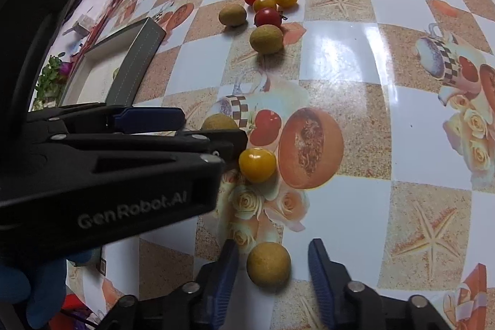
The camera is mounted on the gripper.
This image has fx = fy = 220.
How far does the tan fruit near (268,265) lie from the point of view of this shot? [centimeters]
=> 11.2 centimeters
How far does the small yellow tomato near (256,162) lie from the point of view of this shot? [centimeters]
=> 12.4 centimeters
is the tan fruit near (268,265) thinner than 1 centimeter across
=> no
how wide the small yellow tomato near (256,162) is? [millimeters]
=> 22 millimeters
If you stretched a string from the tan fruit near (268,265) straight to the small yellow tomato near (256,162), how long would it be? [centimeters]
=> 5.7 centimeters
